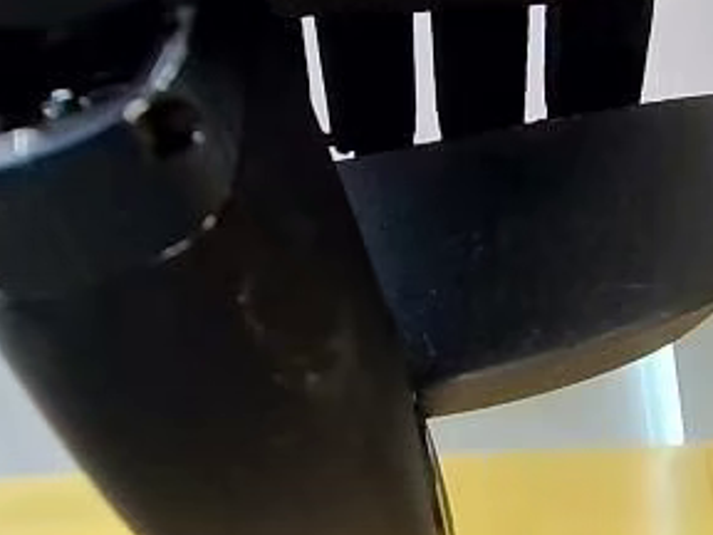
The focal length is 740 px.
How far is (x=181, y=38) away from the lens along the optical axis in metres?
0.053

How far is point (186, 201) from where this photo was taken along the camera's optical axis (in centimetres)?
5.3

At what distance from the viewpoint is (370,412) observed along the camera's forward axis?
6.2 cm

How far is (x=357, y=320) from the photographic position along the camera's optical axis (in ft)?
0.199

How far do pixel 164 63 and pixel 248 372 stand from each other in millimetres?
23

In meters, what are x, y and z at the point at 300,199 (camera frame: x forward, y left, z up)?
(0.058, 0.004, 0.005)

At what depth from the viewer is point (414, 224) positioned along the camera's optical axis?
0.079 meters

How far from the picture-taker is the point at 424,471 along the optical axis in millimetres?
69

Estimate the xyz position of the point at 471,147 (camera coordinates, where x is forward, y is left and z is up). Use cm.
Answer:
(8.0, -1.2, 1.3)

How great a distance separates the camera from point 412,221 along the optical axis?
7.9 cm

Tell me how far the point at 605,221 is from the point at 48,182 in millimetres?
55

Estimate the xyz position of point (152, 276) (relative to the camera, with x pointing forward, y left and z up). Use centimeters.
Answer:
(5.3, 1.4, -0.1)

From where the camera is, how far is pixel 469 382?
2.97 inches

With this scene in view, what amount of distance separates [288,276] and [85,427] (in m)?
0.020

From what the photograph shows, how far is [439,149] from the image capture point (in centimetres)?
8.0
